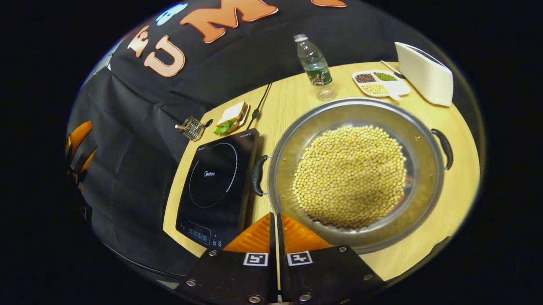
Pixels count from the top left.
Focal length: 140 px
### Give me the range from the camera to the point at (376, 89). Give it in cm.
about 25.7 centimeters

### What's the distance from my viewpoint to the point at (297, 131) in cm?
about 25.8 centimeters

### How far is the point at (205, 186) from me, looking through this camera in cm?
about 31.2 centimeters

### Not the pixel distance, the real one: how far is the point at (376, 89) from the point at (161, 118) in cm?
about 130.2 centimeters

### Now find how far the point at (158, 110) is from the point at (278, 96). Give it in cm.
about 96.5 centimeters

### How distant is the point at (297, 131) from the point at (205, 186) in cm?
about 26.1 centimeters

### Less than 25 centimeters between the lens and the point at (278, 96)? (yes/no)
no

